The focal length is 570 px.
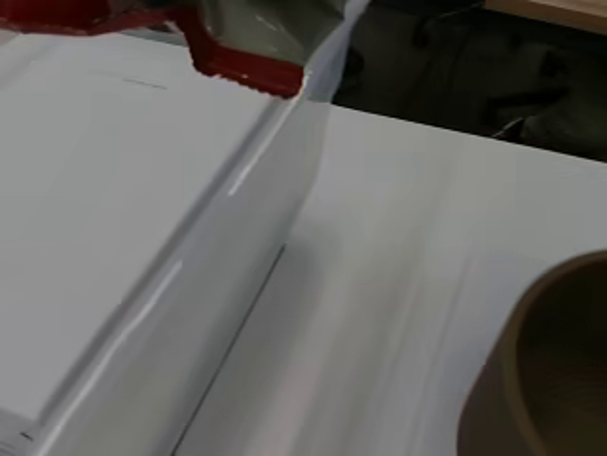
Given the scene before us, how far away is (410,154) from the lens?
0.574m

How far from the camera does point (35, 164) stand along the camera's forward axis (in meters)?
0.334

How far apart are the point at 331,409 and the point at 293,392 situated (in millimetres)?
29

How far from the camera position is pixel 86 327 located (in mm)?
264

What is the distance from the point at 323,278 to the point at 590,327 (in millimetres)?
202

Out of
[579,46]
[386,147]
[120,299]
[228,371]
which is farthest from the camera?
[579,46]

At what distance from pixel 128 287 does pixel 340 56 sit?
0.221 m

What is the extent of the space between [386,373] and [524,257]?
16.5cm

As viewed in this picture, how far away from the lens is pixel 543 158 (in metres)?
0.574

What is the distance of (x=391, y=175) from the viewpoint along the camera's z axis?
1.821ft

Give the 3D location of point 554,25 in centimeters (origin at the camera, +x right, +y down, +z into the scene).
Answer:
(41.5, -33.8, 96.9)

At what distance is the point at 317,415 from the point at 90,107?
25.4cm

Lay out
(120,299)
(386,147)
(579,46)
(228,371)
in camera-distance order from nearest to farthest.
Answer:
1. (120,299)
2. (228,371)
3. (386,147)
4. (579,46)

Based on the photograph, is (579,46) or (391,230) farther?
(579,46)

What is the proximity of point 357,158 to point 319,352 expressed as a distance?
0.220 metres

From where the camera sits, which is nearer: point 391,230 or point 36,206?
point 36,206

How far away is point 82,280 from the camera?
0.281 meters

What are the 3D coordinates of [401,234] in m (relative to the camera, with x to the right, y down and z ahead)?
(0.083, 0.006, 0.505)

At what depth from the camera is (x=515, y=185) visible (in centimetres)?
54.7

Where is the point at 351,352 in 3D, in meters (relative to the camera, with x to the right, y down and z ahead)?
(0.034, 0.093, 0.428)

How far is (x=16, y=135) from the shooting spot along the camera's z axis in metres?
0.350

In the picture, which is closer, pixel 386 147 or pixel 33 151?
pixel 33 151

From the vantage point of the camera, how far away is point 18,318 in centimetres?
26.7
